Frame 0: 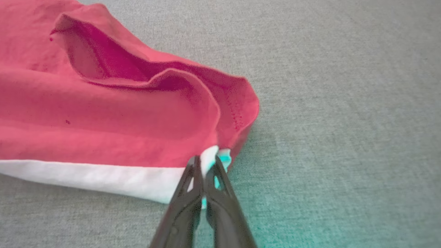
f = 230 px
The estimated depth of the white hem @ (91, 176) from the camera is 102 millimeters.
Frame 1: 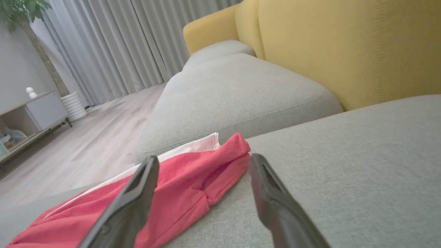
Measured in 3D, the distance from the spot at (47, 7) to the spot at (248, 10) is 2603 millimeters.
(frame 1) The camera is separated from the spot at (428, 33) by 432 millimeters.
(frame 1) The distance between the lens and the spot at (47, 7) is 2650 millimeters.
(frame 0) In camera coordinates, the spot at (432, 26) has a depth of 207 millimeters.
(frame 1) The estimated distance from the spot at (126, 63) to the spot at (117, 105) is 850 millimeters.
